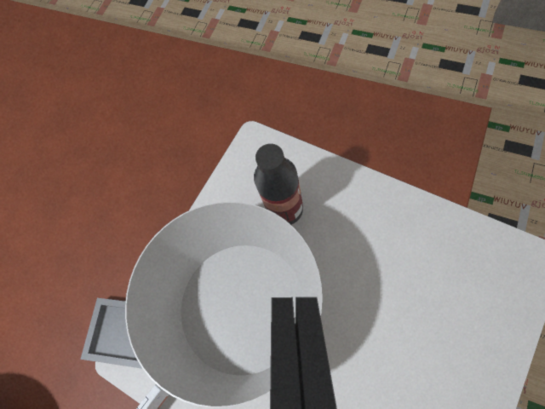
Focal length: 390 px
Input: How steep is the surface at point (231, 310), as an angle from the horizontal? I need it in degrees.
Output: 0
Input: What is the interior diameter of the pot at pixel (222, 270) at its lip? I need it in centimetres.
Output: 20.8
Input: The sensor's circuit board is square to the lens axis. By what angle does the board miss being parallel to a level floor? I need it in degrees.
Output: 22
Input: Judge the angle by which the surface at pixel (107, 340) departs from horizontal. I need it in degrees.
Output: 0
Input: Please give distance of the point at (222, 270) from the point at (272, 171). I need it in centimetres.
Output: 18.6
